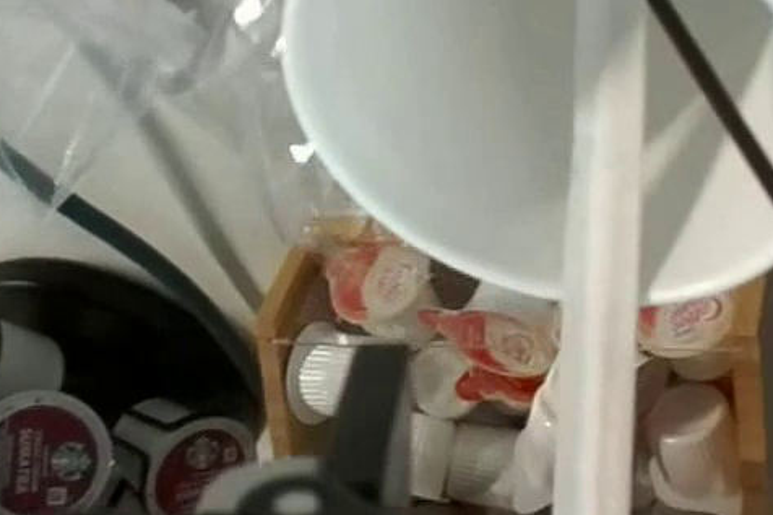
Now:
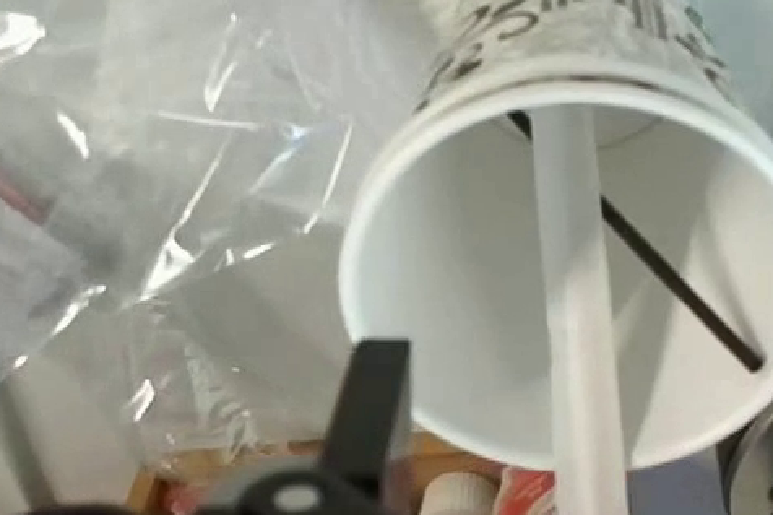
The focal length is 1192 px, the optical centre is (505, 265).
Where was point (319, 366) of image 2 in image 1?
hidden
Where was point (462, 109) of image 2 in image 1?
out of view
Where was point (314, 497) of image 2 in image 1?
on the gripper
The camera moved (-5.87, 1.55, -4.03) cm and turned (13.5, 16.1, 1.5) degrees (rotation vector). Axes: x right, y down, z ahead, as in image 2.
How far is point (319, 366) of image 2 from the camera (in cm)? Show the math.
Same point in image 1: hidden, so can't triangulate
Depth ≈ 40.0 cm
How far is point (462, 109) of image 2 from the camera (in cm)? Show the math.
Same point in image 1: out of view, so can't triangulate
Depth ≈ 20.5 cm
